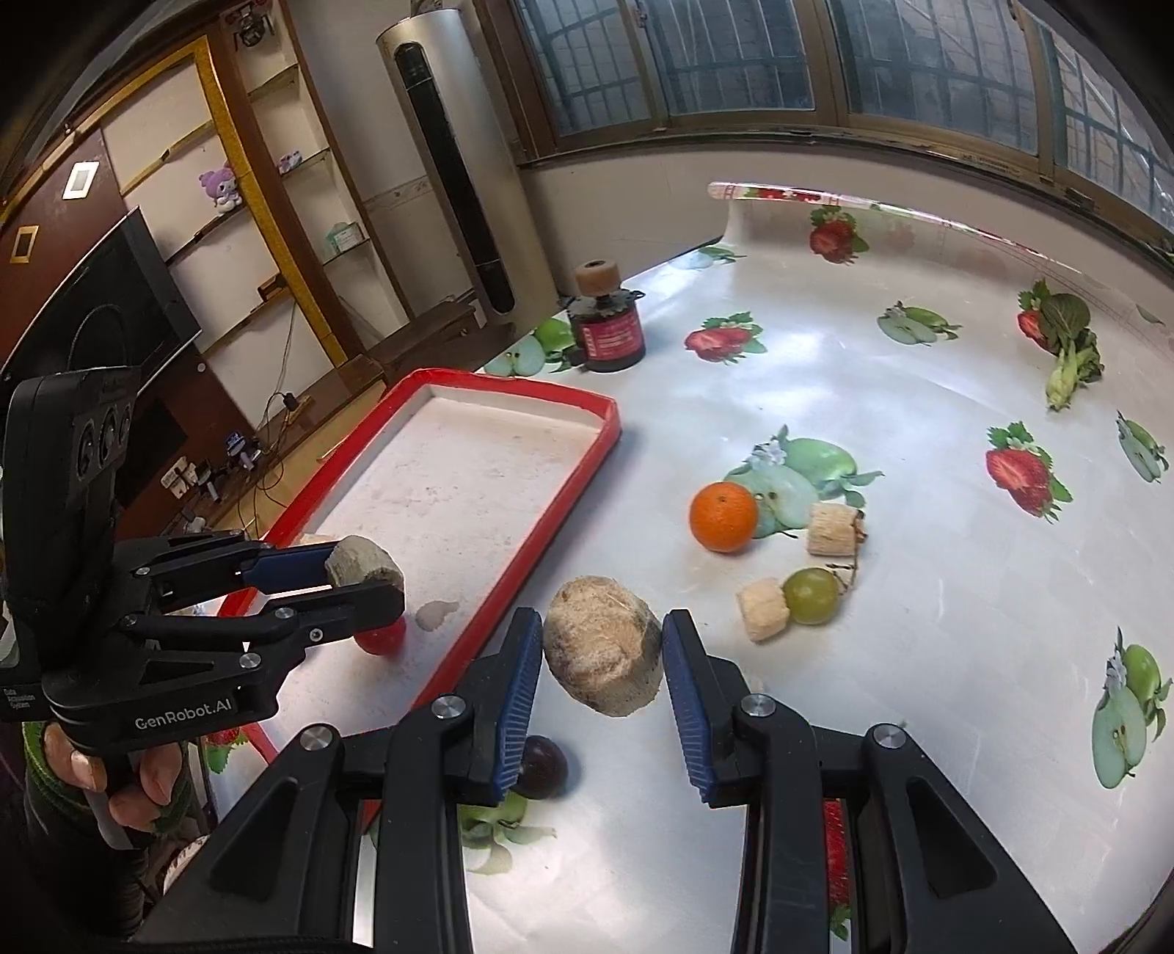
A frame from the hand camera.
- Can the hand, opened 1.5cm, get around the orange?
= No
- Which of the two, the green grape at (813, 591) or the red-rimmed white tray, is further from the camera?
= red-rimmed white tray
